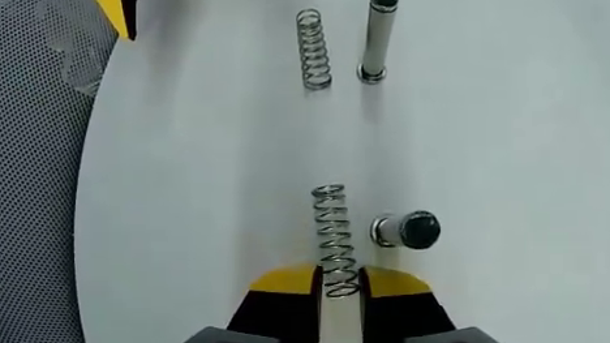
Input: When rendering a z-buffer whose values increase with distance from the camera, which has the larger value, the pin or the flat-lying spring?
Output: The flat-lying spring.
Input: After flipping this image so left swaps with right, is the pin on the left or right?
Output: Left.
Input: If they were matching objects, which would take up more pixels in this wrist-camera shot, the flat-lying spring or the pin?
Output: The pin.
